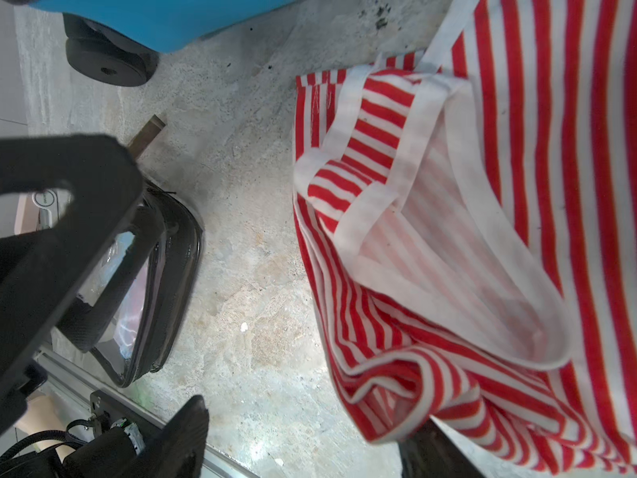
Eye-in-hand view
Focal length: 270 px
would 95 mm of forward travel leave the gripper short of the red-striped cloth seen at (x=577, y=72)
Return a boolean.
False
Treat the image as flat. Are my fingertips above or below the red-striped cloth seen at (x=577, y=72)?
In the image, the fingertips are below the red-striped cloth seen at (x=577, y=72).
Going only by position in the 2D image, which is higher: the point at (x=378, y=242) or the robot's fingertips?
The point at (x=378, y=242) is higher in the 2D image.
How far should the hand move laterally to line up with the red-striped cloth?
For the red-striped cloth: 124 mm right.
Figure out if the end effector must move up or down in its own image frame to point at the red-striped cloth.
Up, in its own frame.
